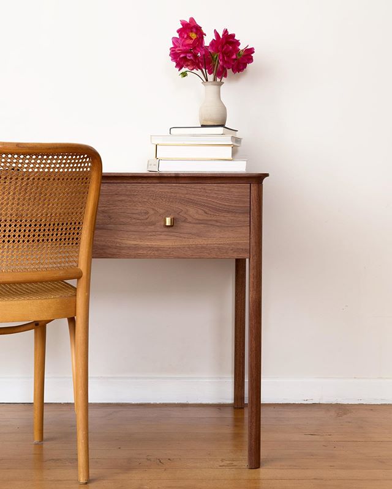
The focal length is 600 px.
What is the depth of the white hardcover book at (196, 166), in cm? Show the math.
Edges: (146, 165), (246, 167)
Real span ≈ 28.4 cm
Apparent span = √((246 − 146)² + (167 − 165)²) = 100 px
Depth = focal length × real span ÷ apparent span = 600 × 28.4 ÷ 100 = 170.4 cm
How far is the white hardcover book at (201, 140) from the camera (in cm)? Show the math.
Edges: (150, 139), (241, 140)
Real span ≈ 26.2 cm
Apparent span = √((241 − 150)² + (140 − 139)²) = 91 px
Depth = focal length × real span ÷ apparent span = 600 × 26.2 ÷ 91 = 172.7 cm
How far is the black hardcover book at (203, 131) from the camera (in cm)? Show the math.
Edges: (169, 129), (238, 131)
Real span ≈ 20.3 cm
Apparent span = √((238 − 169)² + (131 − 129)²) = 69 px
Depth = focal length × real span ÷ apparent span = 600 × 20.3 ÷ 69 = 176.5 cm
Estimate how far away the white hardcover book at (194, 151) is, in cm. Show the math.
Edges: (155, 152), (232, 152)
Real span ≈ 22.3 cm
Apparent span = 232 − 155 = 77 px
Depth = focal length × real span ÷ apparent span = 600 × 22.3 ÷ 77 = 173.8 cm
